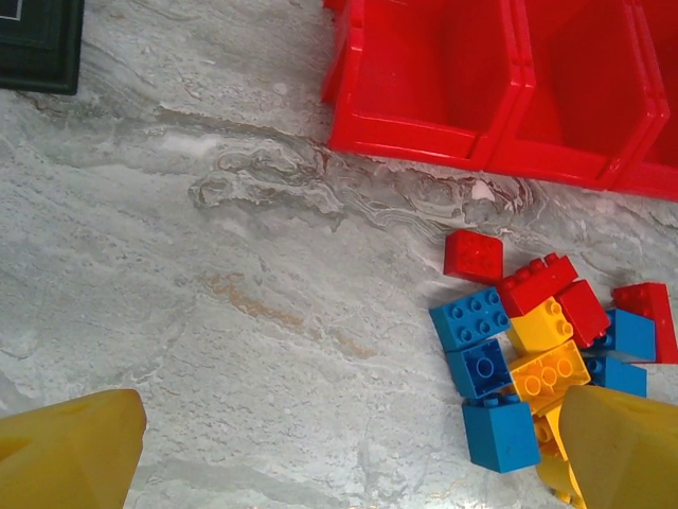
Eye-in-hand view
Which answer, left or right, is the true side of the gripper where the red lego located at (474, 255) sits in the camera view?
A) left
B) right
B
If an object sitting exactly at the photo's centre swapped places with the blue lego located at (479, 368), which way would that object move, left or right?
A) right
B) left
A
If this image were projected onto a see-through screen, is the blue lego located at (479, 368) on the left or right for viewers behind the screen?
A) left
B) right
A
